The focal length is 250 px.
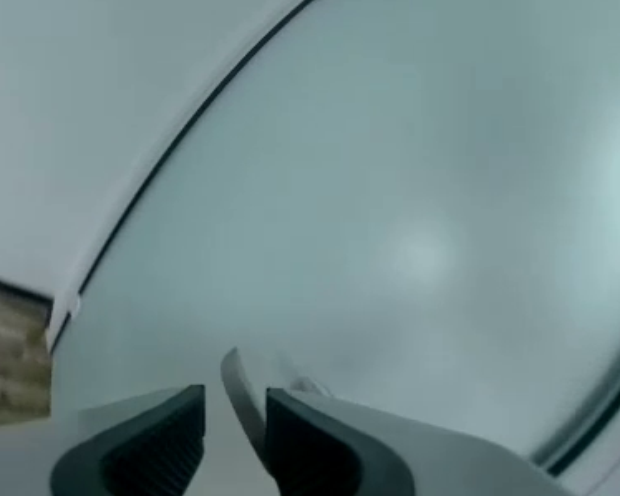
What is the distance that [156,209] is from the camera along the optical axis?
1.671 feet

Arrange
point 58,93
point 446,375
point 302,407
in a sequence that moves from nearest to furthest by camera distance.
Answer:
point 302,407 → point 446,375 → point 58,93

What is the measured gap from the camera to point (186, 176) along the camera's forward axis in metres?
0.489

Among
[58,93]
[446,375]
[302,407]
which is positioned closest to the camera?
[302,407]

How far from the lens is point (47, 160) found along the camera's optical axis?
1.576 feet

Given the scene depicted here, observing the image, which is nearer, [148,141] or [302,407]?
[302,407]

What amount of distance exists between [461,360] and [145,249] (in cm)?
56.1

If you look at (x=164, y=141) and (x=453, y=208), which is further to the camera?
(x=164, y=141)

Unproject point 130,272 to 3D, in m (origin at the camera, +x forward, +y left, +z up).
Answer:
(0.462, 0.399, -0.051)

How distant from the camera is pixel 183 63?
1.848ft

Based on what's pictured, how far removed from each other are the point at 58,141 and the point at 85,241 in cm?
37.3

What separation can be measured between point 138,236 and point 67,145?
1.370ft

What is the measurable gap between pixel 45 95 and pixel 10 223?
1.560 feet

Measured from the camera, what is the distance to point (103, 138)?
553 millimetres

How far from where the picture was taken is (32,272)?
1.973 feet

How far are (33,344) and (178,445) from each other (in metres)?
1.187

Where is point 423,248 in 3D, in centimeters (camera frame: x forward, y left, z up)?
(20.6, -9.2, 0.1)

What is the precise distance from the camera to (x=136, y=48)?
47.6 centimetres

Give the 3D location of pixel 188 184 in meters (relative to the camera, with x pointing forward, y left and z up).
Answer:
(0.470, 0.245, 0.136)

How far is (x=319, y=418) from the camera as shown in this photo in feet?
0.227

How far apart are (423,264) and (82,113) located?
2.868 ft

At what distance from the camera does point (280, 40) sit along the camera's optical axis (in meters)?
0.540

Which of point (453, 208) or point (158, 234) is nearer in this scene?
point (453, 208)
